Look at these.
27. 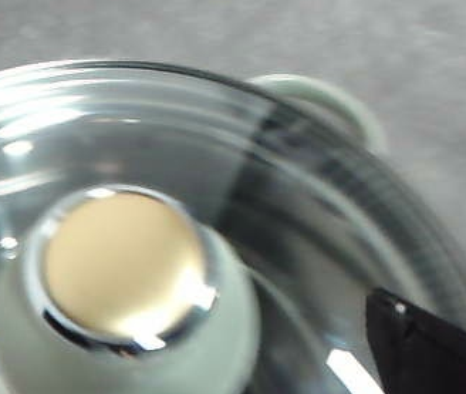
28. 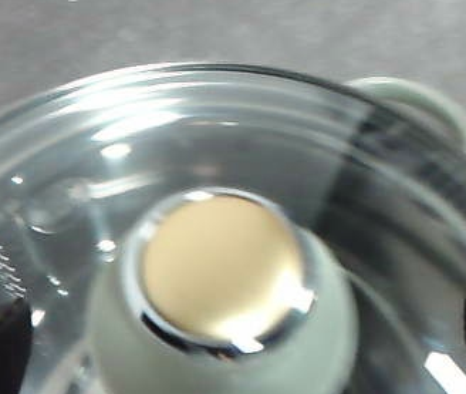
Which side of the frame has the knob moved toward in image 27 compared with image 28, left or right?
left
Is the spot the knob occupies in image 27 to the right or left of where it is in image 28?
left
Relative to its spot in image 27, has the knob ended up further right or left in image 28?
right
